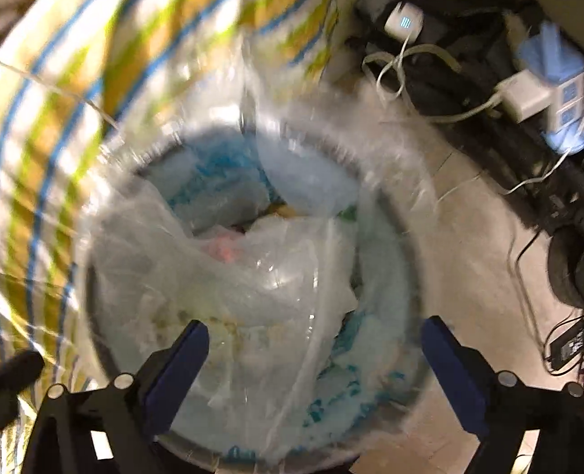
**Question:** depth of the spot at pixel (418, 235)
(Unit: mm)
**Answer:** About 145 mm

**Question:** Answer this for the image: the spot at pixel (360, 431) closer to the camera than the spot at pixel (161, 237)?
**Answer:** Yes

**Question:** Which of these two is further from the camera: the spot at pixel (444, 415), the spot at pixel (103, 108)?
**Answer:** The spot at pixel (444, 415)

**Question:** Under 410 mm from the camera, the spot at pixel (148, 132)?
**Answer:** Yes

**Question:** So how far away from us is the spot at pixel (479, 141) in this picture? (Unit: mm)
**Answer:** About 353 mm

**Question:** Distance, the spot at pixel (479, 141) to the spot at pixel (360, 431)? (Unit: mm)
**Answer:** About 441 mm

